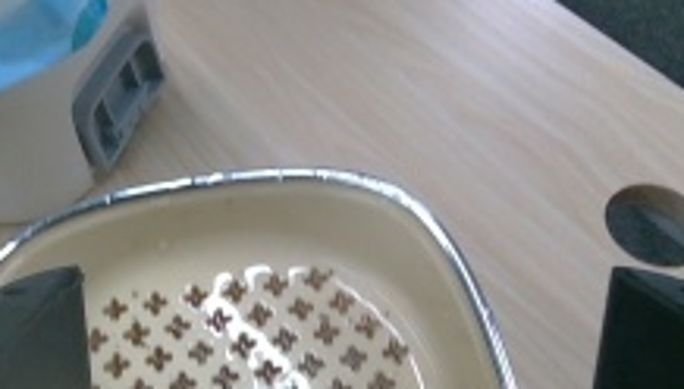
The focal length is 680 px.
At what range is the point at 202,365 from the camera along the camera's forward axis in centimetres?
19.4

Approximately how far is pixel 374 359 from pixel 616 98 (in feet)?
0.89

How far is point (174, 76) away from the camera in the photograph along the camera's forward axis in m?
0.41

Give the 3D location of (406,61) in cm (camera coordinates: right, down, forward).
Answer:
(3.7, -7.8, 41.8)

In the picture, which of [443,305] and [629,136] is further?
[629,136]

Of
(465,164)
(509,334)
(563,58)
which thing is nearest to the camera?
(509,334)

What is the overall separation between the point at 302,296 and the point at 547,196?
0.641ft

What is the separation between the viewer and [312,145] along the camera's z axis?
1.240 ft

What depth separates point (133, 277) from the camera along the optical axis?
0.21m

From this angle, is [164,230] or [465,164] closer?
[164,230]

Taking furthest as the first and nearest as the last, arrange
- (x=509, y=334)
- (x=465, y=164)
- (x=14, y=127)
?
(x=465, y=164) → (x=509, y=334) → (x=14, y=127)

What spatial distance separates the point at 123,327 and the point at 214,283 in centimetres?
3.1

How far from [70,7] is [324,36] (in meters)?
0.23

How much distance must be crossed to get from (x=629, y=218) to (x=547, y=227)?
51 mm

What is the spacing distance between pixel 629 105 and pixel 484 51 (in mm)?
86

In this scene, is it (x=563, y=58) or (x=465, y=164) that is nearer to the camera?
(x=465, y=164)

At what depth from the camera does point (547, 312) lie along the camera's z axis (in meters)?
0.32

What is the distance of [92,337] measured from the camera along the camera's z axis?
0.20m

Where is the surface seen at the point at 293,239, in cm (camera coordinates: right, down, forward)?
(-1.6, 1.5, 21.4)

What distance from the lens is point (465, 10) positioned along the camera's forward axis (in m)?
0.45

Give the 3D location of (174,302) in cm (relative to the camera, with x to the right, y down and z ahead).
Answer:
(-5.2, 3.4, 20.6)

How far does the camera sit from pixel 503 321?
0.32 metres

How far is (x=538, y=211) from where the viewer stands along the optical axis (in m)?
0.36
